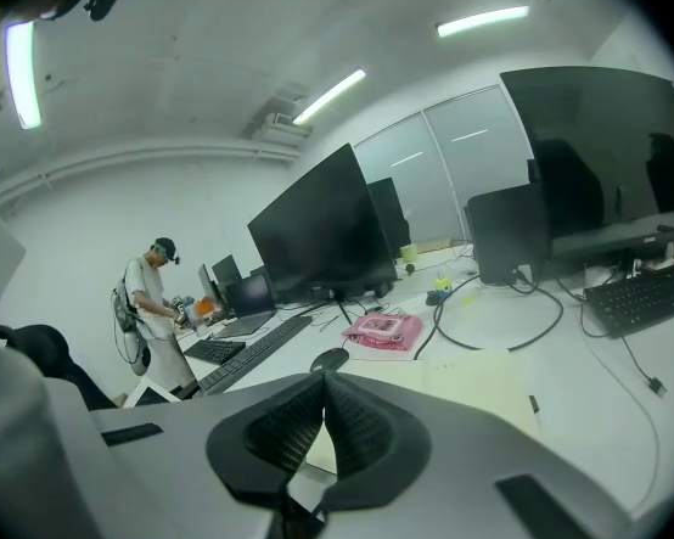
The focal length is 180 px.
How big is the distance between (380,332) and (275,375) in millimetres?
277

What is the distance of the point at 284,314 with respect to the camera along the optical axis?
2.826 ft

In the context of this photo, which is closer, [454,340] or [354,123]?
[454,340]

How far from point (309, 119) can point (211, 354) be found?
14.909ft

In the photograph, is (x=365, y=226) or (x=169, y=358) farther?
(x=169, y=358)

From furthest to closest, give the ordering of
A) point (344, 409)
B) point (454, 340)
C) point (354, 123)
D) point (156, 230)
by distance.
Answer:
point (354, 123) > point (156, 230) > point (454, 340) > point (344, 409)

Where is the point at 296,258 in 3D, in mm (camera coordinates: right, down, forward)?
(-159, -44, 713)

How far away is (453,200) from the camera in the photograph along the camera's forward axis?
2607mm

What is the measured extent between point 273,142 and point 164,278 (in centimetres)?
322.5

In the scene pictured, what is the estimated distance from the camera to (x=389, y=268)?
48.7 centimetres

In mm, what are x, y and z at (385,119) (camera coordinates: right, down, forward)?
(865, -2585, 2721)

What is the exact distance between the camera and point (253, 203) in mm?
3211

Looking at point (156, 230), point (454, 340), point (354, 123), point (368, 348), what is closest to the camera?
point (454, 340)

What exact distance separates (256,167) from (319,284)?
3.779 meters

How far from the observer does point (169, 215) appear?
2.058 meters

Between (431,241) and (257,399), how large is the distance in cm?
339.1

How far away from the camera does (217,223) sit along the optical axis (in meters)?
2.630

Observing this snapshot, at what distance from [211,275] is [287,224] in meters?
2.492

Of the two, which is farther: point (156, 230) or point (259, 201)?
point (259, 201)

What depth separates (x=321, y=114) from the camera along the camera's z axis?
127.89 inches

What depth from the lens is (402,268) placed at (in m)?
0.985

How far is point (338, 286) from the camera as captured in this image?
2.061 ft

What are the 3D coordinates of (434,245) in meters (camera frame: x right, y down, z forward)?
(1.577, -0.401, 2.832)
